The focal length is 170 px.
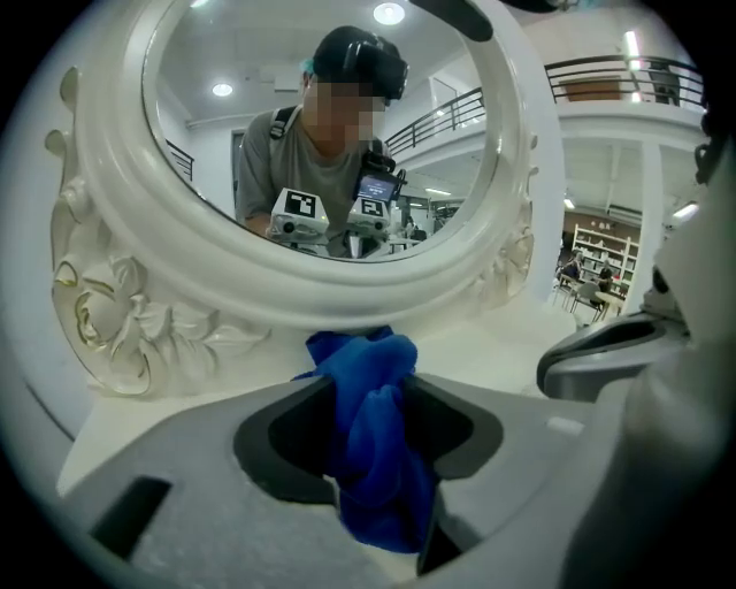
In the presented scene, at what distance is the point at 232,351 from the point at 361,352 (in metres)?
0.107

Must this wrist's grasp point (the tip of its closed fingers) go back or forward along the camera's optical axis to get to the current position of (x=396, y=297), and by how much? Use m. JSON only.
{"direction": "forward", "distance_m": 0.032}

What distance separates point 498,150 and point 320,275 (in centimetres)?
30.1

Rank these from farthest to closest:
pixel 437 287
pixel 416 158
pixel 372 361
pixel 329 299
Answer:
pixel 416 158 > pixel 437 287 > pixel 329 299 > pixel 372 361

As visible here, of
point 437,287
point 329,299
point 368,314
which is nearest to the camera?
point 329,299

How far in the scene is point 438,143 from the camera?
307.6 centimetres

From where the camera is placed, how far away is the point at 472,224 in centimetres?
18.3

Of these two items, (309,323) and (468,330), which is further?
(468,330)

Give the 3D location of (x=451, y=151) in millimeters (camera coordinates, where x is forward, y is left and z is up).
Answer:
(2988, -1832, 3096)

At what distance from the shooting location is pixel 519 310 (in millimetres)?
269

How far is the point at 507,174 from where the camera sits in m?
0.177

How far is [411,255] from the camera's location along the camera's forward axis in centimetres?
16.4

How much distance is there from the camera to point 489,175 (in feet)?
0.621

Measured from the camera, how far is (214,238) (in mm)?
76

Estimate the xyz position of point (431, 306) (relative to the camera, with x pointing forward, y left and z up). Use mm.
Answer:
(169, -64, -15)

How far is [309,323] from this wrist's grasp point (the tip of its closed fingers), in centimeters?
5.9

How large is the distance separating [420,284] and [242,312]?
13.9 cm

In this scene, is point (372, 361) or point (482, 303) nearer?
point (372, 361)

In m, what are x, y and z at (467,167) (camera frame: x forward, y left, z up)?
(3.138, -2.261, 2.835)

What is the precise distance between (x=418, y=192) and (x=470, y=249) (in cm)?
501.7

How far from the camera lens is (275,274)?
9.7cm

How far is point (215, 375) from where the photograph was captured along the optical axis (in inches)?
4.39

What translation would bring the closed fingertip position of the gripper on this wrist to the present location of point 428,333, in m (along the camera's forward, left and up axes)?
(0.097, -0.067, 0.001)

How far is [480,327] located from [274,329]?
0.868ft

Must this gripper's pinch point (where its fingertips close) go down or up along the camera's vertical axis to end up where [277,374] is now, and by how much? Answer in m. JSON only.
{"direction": "down", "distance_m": 0.022}

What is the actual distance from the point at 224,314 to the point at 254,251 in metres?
0.054

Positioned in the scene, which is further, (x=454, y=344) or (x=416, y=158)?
(x=416, y=158)
